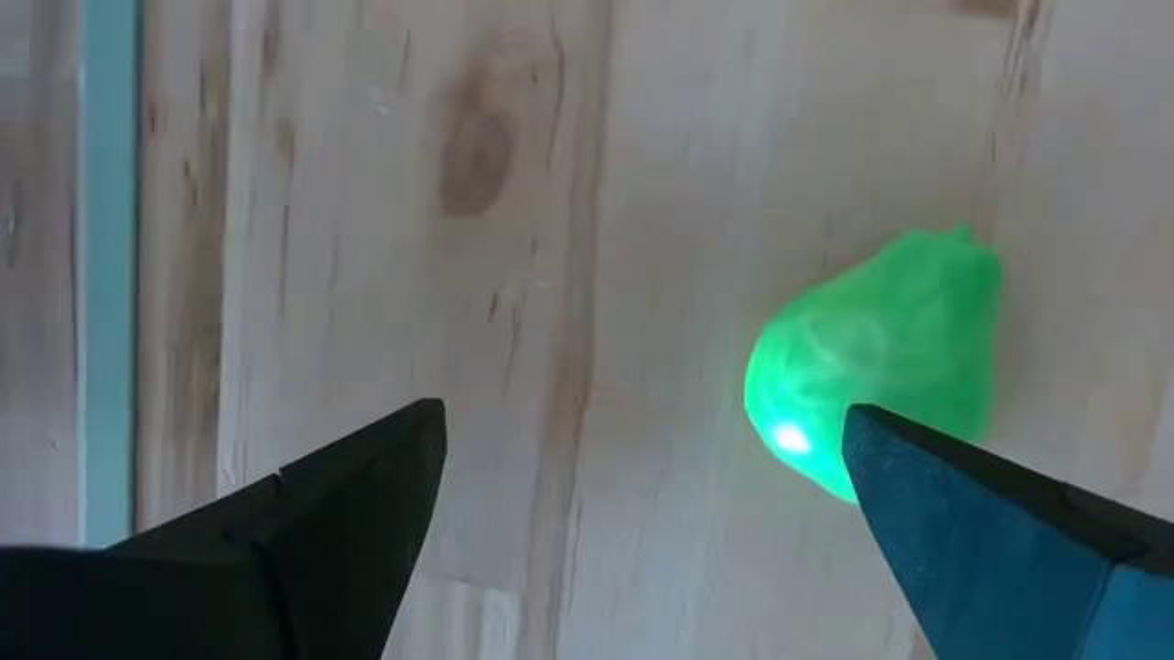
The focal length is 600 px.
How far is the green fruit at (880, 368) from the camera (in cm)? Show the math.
Physical span: about 5.4 cm
Opposite edges: (757, 432), (998, 307)
Span in the image = sqrt((998 - 757)^2 + (432 - 307)^2) = 271 px
Distance from the camera = focal length * physical span / span in the image = 600 * 5.4 / 271 = 12.0 cm
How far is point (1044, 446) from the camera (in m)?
0.128
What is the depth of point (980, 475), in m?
0.076
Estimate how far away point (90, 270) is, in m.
0.158
